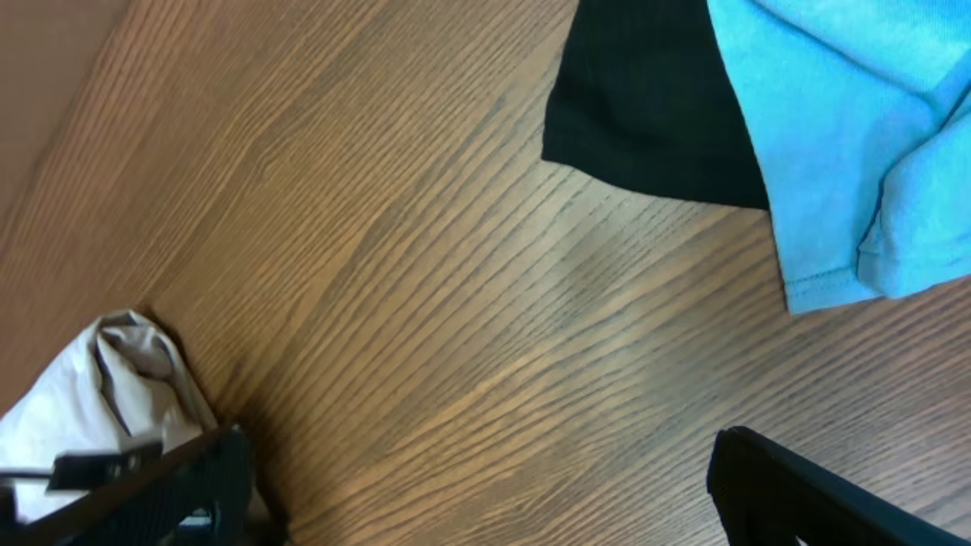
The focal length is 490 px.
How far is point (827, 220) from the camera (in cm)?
22.2
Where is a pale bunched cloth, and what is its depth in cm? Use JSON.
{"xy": [114, 385], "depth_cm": 36.6}
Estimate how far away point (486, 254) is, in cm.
28.8
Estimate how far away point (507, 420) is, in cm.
29.7
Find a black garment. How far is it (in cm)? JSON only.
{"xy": [653, 106], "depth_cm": 24.2}
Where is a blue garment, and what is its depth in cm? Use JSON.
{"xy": [850, 138], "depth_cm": 21.2}
